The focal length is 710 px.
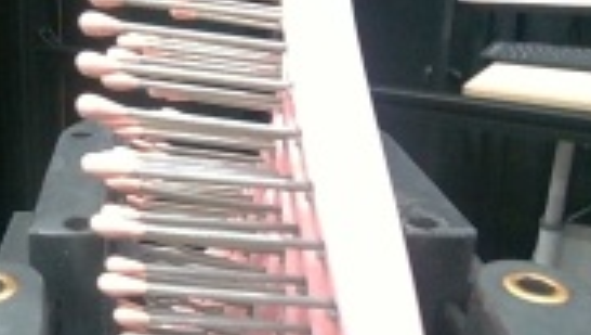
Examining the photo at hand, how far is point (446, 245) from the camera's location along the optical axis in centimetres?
8.5

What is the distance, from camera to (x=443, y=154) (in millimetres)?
1769

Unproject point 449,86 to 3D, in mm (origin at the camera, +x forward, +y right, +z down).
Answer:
(1510, 303, -167)

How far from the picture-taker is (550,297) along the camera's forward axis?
8.1 cm

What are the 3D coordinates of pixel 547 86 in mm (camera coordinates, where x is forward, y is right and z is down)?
(1222, 394, -133)

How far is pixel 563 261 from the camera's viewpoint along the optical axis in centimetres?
162.9

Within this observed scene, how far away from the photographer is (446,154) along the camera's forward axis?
176.5 centimetres

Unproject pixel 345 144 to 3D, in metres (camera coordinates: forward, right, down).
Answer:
(0.081, 0.005, -0.003)

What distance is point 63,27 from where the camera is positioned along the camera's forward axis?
4.672 feet

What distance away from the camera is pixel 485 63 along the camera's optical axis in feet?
4.643

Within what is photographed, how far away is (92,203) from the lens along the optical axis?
0.280ft

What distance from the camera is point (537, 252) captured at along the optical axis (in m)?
1.600
